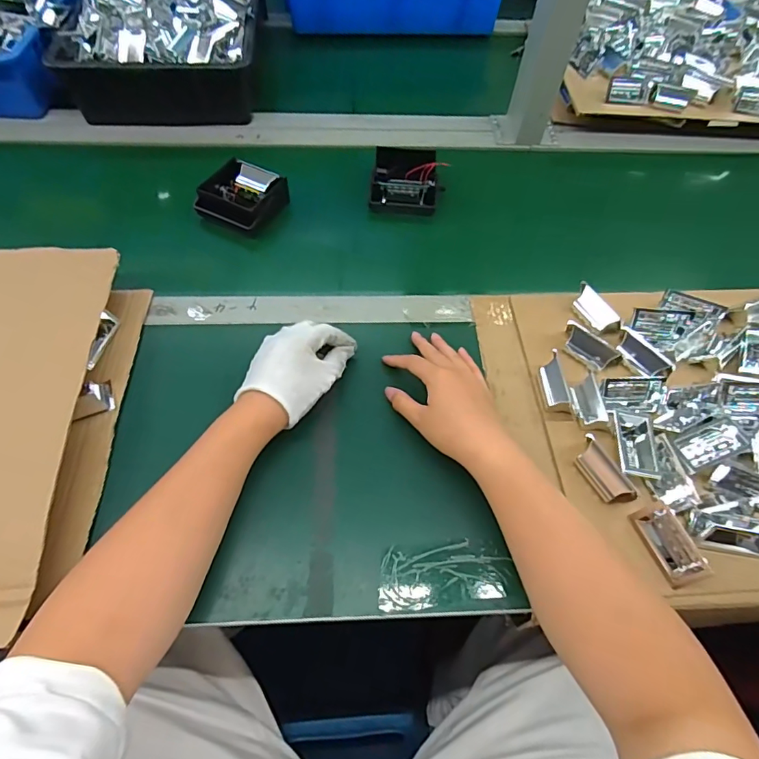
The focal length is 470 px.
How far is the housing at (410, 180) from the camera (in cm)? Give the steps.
Endpoints: (370, 187), (443, 188)
Actual size ~ 9.9 cm
Apparent size = sqrt((443 - 370)**2 + (188 - 187)**2) = 73 px
Depth = focal length * actual size / apparent size = 470 * 9.9 / 73 = 63.7 cm
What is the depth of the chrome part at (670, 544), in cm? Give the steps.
Endpoints: (647, 507), (694, 580)
Actual size ~ 7.4 cm
Apparent size = sqrt((694 - 647)**2 + (580 - 507)**2) = 87 px
Depth = focal length * actual size / apparent size = 470 * 7.4 / 87 = 40.0 cm
